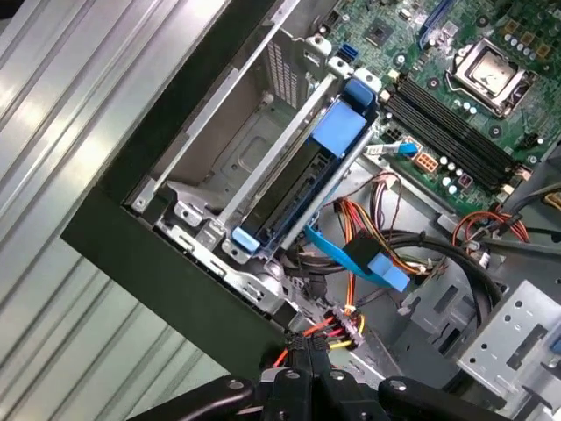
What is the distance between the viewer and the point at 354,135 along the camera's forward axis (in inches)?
7.83

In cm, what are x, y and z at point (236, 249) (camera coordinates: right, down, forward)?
(-2.6, 2.0, 20.2)

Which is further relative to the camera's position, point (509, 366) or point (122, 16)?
point (122, 16)

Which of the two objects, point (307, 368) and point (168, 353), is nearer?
point (307, 368)

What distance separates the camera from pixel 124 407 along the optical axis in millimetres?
369

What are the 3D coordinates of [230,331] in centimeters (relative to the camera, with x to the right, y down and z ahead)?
(-2.7, 6.3, 18.8)

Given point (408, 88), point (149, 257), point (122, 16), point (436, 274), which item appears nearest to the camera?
point (149, 257)

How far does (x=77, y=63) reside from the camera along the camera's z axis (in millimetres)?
365

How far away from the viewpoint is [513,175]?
1.058 feet

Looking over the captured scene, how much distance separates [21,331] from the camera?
0.373 metres

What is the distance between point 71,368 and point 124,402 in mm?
68

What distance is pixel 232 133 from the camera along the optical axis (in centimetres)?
34.4

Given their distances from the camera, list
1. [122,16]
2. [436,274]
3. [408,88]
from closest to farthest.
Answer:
1. [436,274]
2. [408,88]
3. [122,16]

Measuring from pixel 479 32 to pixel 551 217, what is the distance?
7.72 inches

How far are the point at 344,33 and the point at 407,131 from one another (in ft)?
0.373

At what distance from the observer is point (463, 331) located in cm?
33.7

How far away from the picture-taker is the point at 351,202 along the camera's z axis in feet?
1.003

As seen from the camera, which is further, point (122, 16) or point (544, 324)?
point (122, 16)

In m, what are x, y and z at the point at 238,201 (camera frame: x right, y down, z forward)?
(-0.024, -0.008, 0.205)

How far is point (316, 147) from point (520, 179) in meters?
0.239

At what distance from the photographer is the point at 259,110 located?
1.167 ft

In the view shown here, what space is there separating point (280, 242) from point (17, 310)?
13.37 inches

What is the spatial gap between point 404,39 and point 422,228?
18.7cm
